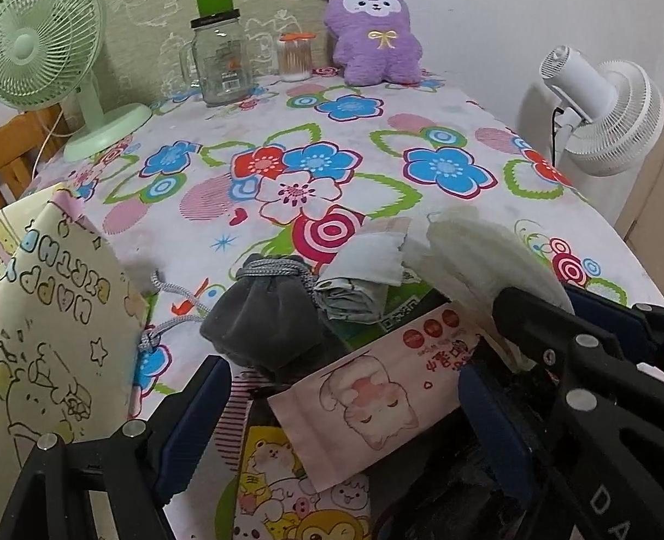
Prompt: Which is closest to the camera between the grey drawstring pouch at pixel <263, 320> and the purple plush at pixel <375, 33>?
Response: The grey drawstring pouch

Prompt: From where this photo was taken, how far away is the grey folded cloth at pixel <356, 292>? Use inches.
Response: 5.1 inches

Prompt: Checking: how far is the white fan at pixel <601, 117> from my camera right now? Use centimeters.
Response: 44.9 centimeters

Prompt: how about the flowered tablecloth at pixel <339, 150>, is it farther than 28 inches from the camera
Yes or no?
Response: No

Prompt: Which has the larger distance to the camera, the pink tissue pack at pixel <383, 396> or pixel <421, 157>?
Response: Pixel <421, 157>

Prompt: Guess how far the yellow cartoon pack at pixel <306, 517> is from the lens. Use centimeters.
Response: 9.1 centimeters

